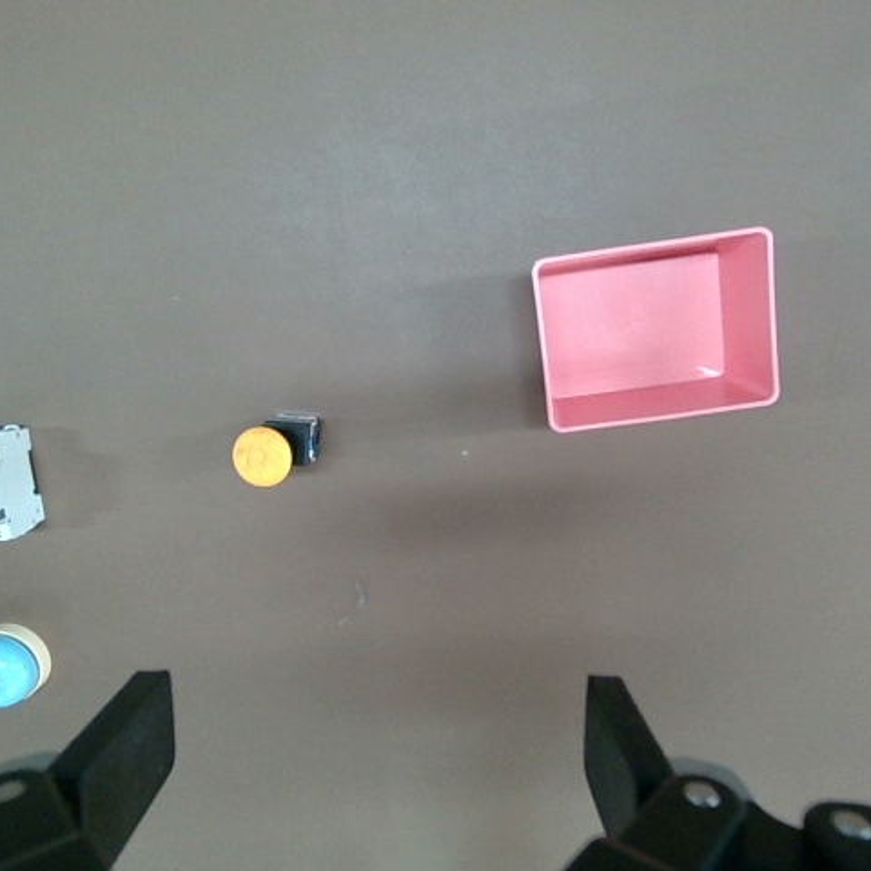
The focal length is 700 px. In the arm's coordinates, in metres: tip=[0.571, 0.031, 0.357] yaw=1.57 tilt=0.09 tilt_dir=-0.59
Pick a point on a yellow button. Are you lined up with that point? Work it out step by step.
Yellow button: at (260, 454)
Where the gripper would land: (436, 427)
Error right in the image ≈ -0.101 m
Error up in the image ≈ 0.004 m
Image right, in the arm's axes = (cos(yaw), sin(yaw)) = (cos(1.57), sin(1.57)) = (0.001, 1.000)
Image up, in the arm's axes = (-sin(yaw), cos(yaw)) = (-1.000, 0.001)
Move = error right × image right + error up × image up = -0.101 × (0.001, 1.000) + 0.004 × (-1.000, 0.001) = (-0.004, -0.101) m
Target = tip + move = (0.571, 0.031) + (-0.004, -0.101) = (0.567, -0.070) m
Length of the move = √((-0.004)² + (-0.101)²) = 0.101 m
Lined up (within 0.02 m)? 0.101 ≥ 0.02, so no
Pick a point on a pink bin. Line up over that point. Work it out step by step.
Pink bin: at (659, 327)
Where the gripper would land: (436, 427)
Error right in the image ≈ 0.159 m
Error up in the image ≈ 0.071 m
Image right, in the arm's axes = (cos(yaw), sin(yaw)) = (cos(1.57), sin(1.57)) = (0.001, 1.000)
Image up, in the arm's axes = (-sin(yaw), cos(yaw)) = (-1.000, 0.001)
Move = error right × image right + error up × image up = 0.159 × (0.001, 1.000) + 0.071 × (-1.000, 0.001) = (-0.071, 0.159) m
Target = tip + move = (0.571, 0.031) + (-0.071, 0.159) = (0.500, 0.190) m
Length of the move = √((-0.071)² + 0.159²) = 0.174 m
Lined up before moving (within 0.02 m)? 0.174 ≥ 0.02, so no
